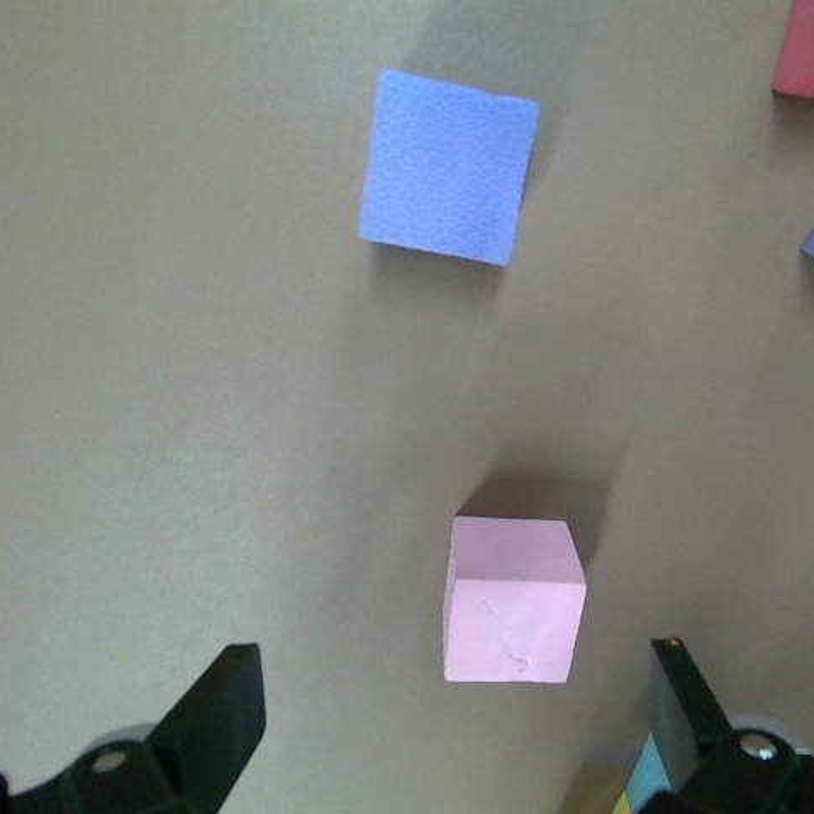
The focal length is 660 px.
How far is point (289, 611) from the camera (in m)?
0.371
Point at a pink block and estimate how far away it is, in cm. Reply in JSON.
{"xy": [516, 602], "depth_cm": 30.9}
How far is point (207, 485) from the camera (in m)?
0.339
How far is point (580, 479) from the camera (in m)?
0.358
